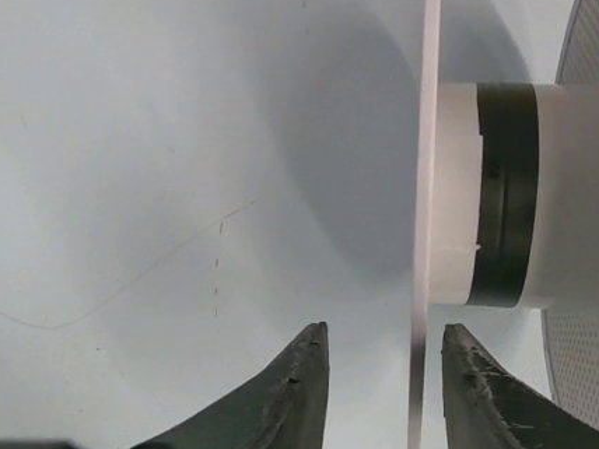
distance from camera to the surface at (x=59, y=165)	14.3 inches
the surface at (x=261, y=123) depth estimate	13.3 inches
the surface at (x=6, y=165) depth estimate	14.6 inches
